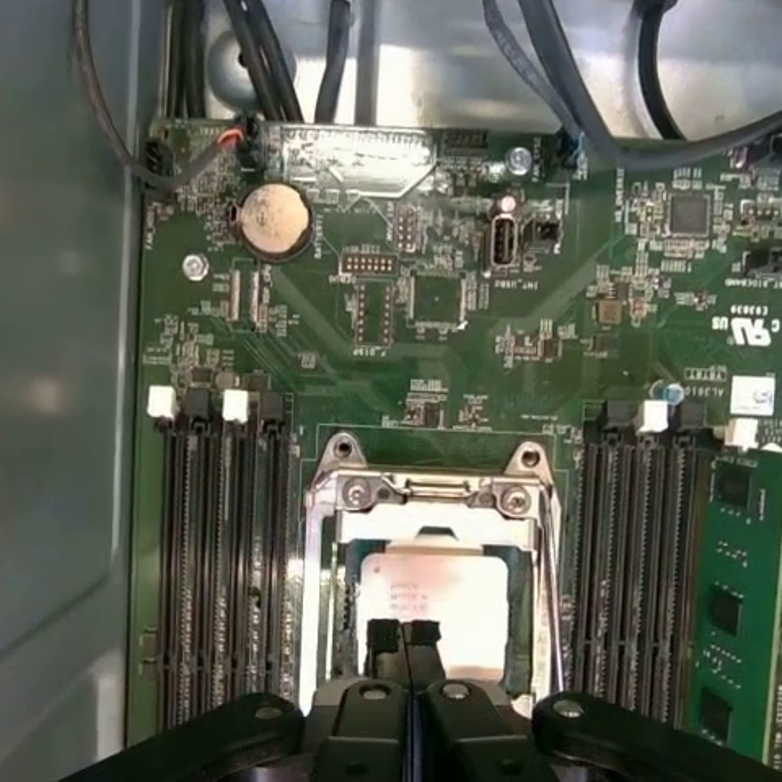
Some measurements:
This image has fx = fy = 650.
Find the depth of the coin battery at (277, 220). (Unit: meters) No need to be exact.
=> approximately 0.19 meters
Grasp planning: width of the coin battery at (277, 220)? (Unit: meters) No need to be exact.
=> approximately 0.02 meters
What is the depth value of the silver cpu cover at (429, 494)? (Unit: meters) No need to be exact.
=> approximately 0.19 meters
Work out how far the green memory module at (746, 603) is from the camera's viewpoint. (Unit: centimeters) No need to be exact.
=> approximately 17 centimeters
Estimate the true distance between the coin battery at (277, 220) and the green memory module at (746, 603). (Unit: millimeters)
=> approximately 165 millimeters
